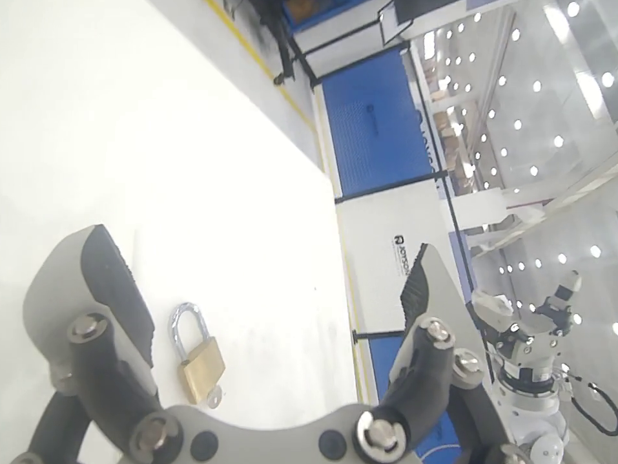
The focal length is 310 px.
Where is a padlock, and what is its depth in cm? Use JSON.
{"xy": [203, 366], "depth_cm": 26.7}
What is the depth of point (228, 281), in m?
0.332
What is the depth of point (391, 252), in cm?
303.1
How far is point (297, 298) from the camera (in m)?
0.491
